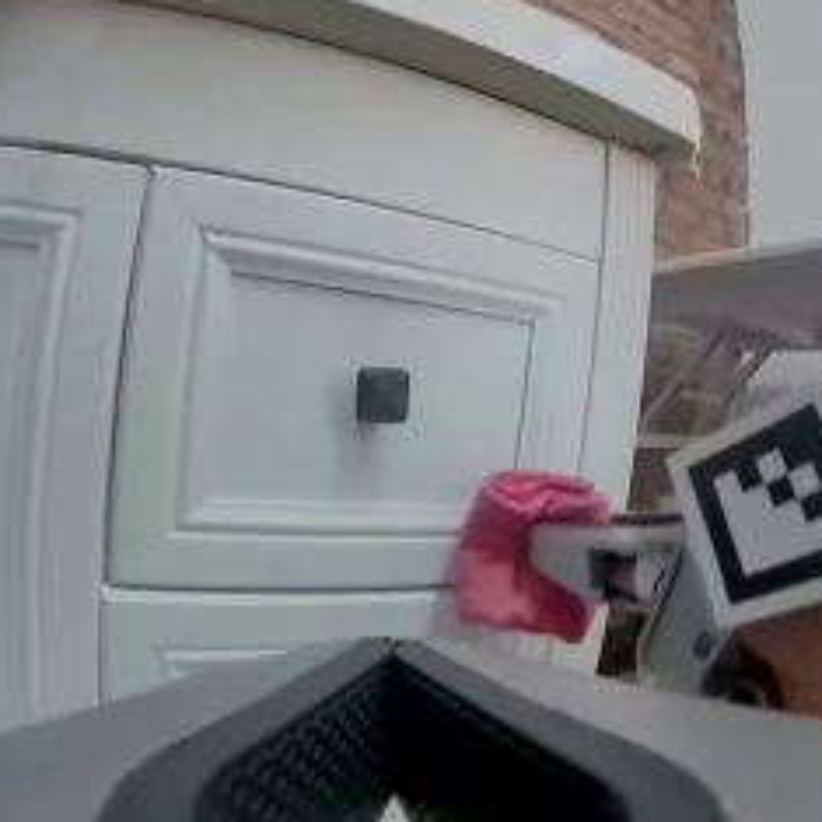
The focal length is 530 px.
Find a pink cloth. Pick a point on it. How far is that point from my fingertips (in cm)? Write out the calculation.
Where the fingertips would meet: pixel (412, 621), depth ≈ 11.0 cm
Pink cloth: pixel (498, 585), depth ≈ 28.4 cm
Forward = object depth − fingertip depth = 28.4 − 11.0 = 17.4 cm
Right of the fingertips ≈ 6.1 cm
Down from the fingertips ≈ 6.4 cm
Distance = √(forward² + right² + down²) = √(17.4² + 6.1² + 6.4²) = 19.5 cm
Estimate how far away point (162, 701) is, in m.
0.076
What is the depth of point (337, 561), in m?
0.298
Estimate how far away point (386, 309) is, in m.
0.304
